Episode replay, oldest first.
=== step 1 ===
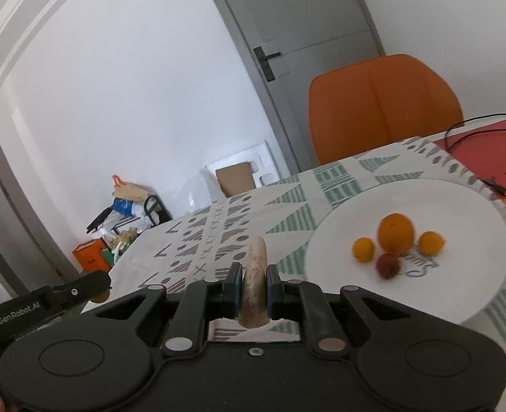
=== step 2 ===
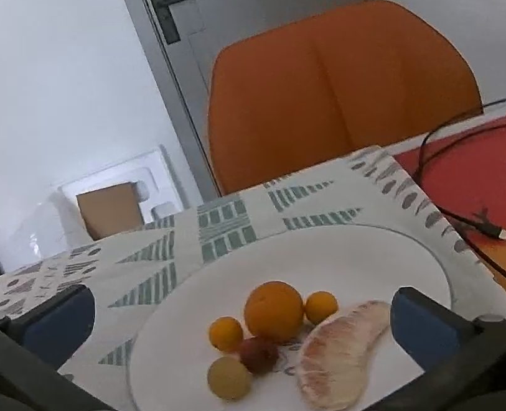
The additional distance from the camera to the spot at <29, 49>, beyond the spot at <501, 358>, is 1.486 m.
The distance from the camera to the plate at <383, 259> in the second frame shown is 0.312 m.
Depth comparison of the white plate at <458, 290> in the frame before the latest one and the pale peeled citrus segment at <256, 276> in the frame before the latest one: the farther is the white plate.
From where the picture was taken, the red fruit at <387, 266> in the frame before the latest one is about 0.209 m away.
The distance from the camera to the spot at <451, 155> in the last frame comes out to 0.484 m.
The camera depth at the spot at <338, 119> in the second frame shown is 0.803 m.
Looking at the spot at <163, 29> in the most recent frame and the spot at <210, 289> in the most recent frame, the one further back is the spot at <163, 29> in the most recent frame.
